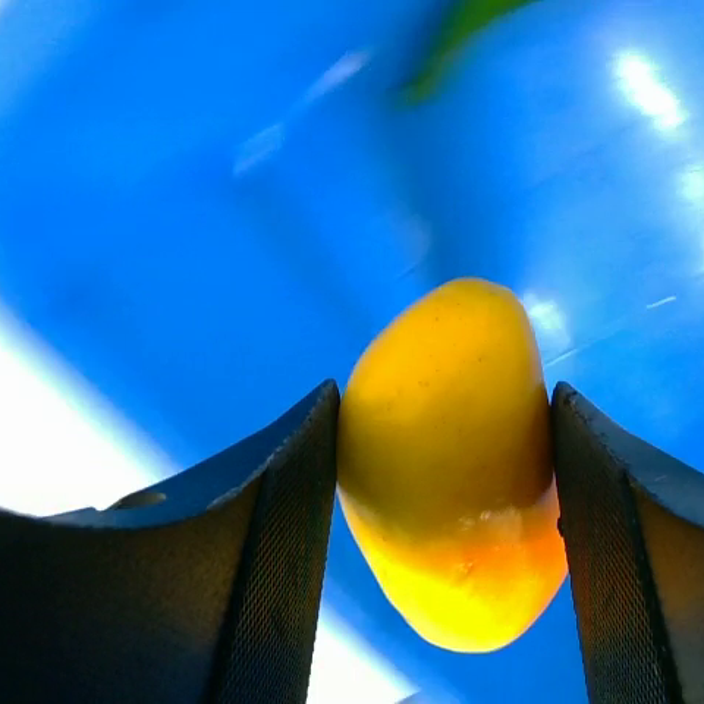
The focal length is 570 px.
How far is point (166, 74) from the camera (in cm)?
22.4
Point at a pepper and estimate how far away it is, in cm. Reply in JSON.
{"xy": [449, 456], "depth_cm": 12.5}
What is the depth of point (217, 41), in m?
0.218
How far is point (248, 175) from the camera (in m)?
0.256
